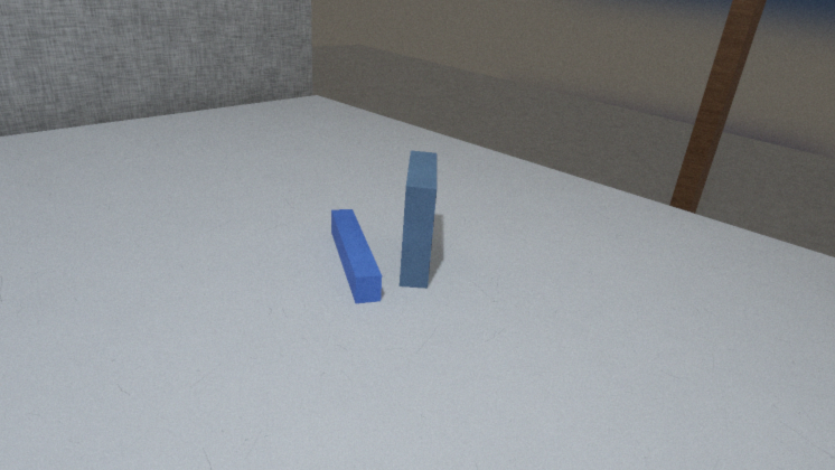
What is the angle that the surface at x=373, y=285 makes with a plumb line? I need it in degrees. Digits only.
0

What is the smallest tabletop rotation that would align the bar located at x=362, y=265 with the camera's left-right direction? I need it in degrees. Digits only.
74

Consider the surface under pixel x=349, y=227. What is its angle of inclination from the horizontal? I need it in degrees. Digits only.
0

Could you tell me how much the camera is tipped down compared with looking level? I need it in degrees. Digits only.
26

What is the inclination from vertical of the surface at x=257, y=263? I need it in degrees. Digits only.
90

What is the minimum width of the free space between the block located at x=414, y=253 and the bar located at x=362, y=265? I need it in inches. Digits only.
0.7

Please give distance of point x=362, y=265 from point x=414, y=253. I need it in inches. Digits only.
1.5

